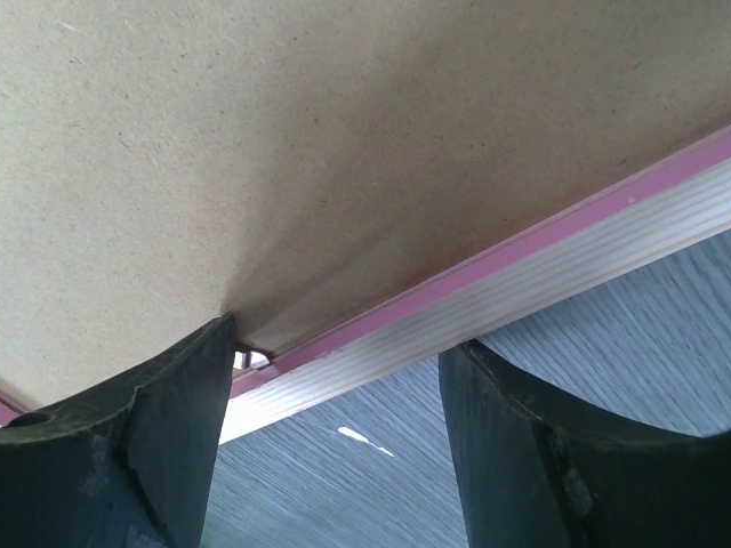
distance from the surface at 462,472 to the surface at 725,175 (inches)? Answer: The segment joining the surface at 462,472 and the surface at 725,175 has a length of 3.4 inches.
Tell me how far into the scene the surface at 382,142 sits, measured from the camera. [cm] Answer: The surface at 382,142 appears at a camera distance of 11.6 centimeters.
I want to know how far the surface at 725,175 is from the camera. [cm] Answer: The surface at 725,175 has a depth from the camera of 10.0 centimeters.
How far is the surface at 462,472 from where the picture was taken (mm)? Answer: From the lens, the surface at 462,472 is about 121 millimeters away.
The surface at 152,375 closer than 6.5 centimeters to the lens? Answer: No
